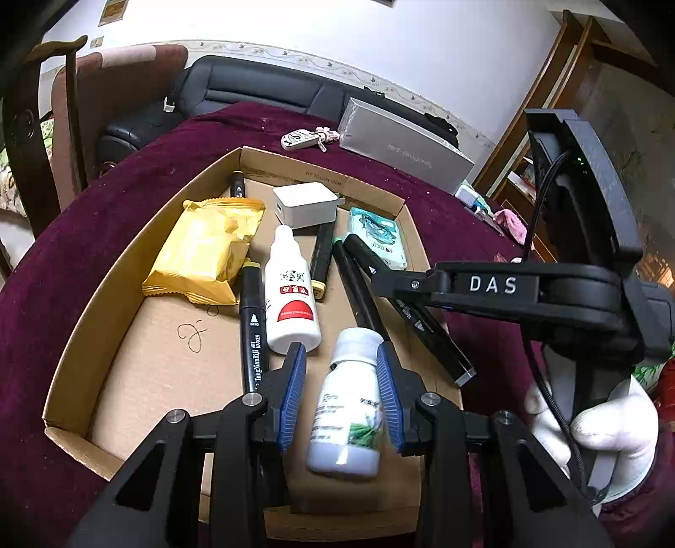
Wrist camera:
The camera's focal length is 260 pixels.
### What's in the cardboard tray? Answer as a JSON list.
["yellow packet", "white bottle with red label", "white bottle with green leaf label", "black markers", "small white box-shaped object", "small teal packet"]

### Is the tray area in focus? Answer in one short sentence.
Yes, the tray and its contents look fairly sharp.

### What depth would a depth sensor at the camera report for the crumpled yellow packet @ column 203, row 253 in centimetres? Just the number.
12.9

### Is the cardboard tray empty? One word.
No

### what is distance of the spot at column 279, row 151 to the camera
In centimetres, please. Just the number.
34.6

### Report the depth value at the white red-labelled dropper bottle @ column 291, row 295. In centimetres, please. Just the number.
13.7

